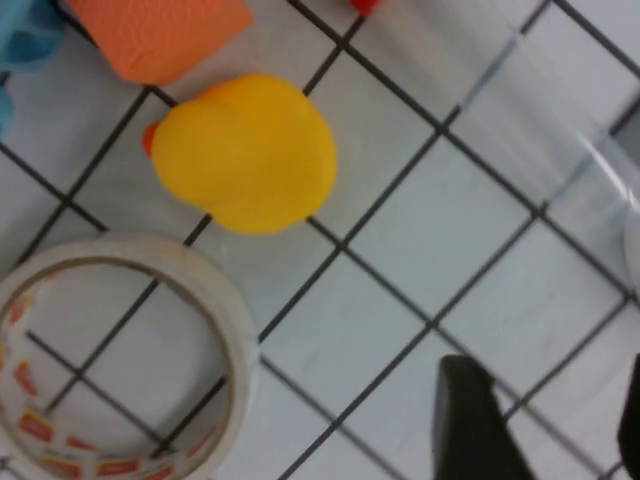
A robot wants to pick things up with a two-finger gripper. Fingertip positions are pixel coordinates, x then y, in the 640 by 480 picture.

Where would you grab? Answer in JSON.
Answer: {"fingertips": [[164, 189], [353, 106]]}

